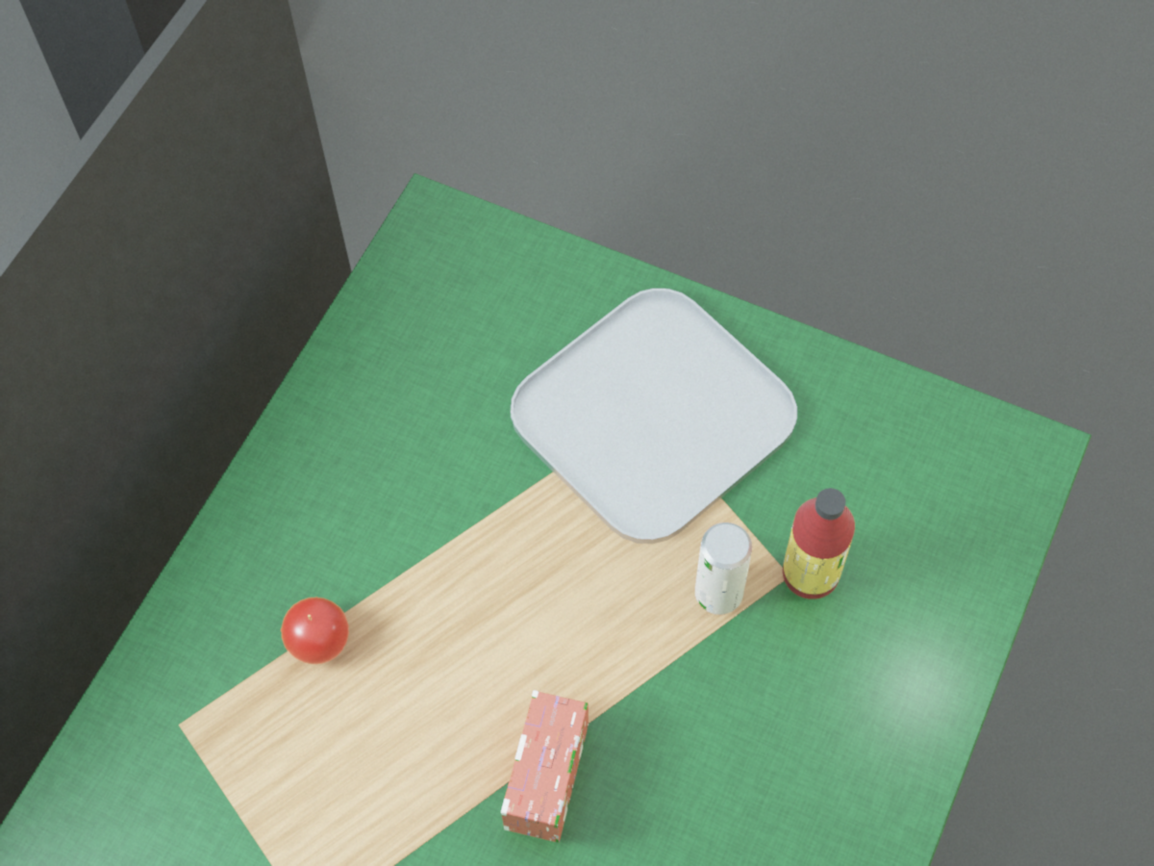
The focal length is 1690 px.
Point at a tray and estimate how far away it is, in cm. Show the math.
Location: (653, 415)
Endpoints: (567, 485), (738, 341)
Apparent span = √((738 − 567)² + (485 − 341)²) = 224 px
Physical span ≈ 27.6 cm
Distance from the camera = focal length × physical span / apparent span = 1690 × 27.6 / 224 = 208.2 cm
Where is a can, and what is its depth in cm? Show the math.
Location: (722, 568)
Endpoints: (699, 565), (747, 572)
Apparent span = √((747 − 699)² + (572 − 565)²) = 49 px
Physical span ≈ 5.1 cm
Distance from the camera = focal length × physical span / apparent span = 1690 × 5.1 / 49 = 175.9 cm
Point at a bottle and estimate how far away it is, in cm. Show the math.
Location: (818, 545)
Endpoints: (790, 534), (847, 551)
Apparent span = √((847 − 790)² + (551 − 534)²) = 59 px
Physical span ≈ 6.1 cm
Distance from the camera = focal length × physical span / apparent span = 1690 × 6.1 / 59 = 174.7 cm
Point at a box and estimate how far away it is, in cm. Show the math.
Location: (545, 766)
Endpoints: (528, 834), (562, 697)
Apparent span = √((562 − 528)² + (834 − 697)²) = 141 px
Physical span ≈ 14.2 cm
Distance from the camera = focal length × physical span / apparent span = 1690 × 14.2 / 141 = 170.2 cm
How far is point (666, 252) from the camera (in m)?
3.160
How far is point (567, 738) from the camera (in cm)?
173.0
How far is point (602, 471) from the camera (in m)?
1.943
